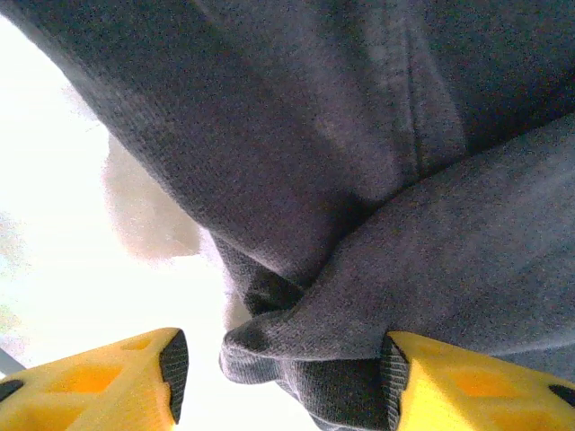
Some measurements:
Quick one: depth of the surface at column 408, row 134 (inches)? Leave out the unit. 3.2
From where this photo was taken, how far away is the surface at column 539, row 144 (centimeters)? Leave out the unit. 8.4
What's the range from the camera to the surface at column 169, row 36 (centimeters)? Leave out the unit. 6.2
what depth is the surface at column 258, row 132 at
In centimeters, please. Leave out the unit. 7.6
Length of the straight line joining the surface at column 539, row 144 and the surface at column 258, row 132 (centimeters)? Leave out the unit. 6.8
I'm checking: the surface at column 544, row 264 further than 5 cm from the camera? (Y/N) Y.
